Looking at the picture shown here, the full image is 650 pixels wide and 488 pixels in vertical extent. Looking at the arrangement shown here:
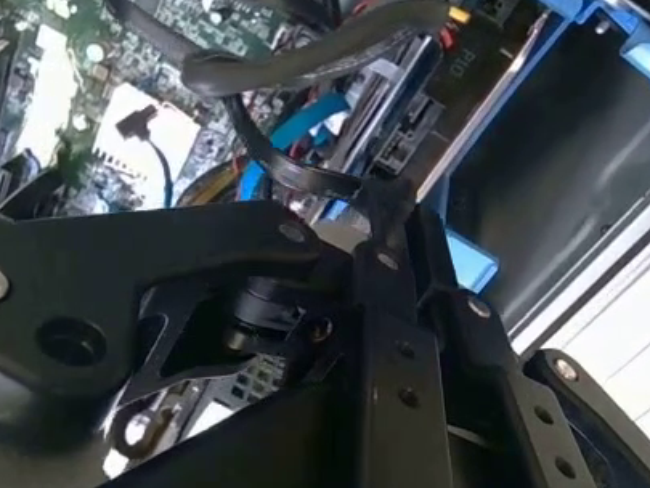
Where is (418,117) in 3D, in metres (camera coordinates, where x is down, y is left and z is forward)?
(-0.034, -0.025, 0.168)

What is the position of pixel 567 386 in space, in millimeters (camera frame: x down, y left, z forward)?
(25, -42, 107)

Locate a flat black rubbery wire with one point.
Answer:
(288, 161)

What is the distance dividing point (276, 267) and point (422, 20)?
76 mm

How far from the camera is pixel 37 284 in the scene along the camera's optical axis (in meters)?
0.08

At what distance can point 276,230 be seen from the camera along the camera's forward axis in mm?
112

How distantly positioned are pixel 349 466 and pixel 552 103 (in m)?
0.23

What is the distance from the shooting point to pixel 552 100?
10.37 inches

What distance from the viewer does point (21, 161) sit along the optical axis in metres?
0.36

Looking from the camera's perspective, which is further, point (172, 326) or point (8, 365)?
point (172, 326)

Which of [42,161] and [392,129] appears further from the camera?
[42,161]

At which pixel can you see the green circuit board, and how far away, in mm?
(40, 58), 326 mm

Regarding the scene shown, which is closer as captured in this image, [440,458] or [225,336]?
[440,458]

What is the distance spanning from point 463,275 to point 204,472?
127mm

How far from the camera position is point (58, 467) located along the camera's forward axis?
0.07 meters

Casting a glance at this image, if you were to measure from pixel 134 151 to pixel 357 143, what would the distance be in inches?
7.38

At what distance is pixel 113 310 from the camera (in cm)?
8.1

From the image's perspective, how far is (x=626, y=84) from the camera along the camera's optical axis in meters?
0.20

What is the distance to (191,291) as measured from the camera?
0.322ft
